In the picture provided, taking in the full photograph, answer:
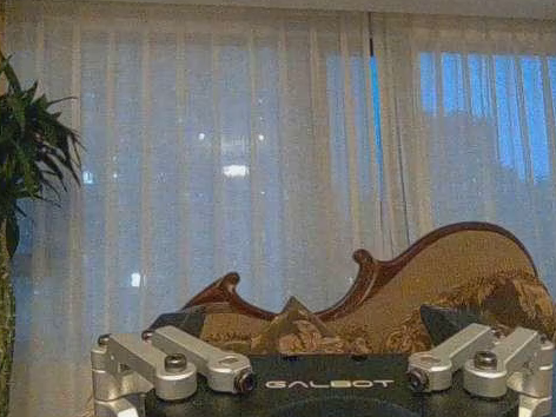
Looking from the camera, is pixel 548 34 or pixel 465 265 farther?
pixel 548 34

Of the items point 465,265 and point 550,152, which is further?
point 550,152

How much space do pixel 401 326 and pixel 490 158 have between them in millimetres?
1549

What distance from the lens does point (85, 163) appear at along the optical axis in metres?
2.540

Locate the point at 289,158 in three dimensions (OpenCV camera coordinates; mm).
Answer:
(66, -290, 2692)

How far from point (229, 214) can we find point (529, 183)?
1861 mm

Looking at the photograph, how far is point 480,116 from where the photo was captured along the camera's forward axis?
2.859m

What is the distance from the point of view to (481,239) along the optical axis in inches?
80.50

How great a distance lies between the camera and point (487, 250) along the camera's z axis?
2026 mm

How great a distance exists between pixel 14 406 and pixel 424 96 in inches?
110.91

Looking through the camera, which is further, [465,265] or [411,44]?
[411,44]

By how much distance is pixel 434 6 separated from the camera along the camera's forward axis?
2529 mm

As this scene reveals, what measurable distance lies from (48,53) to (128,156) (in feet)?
2.332

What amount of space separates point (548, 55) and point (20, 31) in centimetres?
318.5

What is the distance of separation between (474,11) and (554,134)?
37.90 inches

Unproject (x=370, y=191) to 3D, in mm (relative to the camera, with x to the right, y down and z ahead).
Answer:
(541, -100, 2706)

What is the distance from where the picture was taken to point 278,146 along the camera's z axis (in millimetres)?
2688

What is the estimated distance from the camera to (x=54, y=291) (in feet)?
8.002

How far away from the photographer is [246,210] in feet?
8.700

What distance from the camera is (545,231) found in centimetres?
279.6

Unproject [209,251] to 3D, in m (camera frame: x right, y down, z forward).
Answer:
(-0.383, 0.240, 2.606)
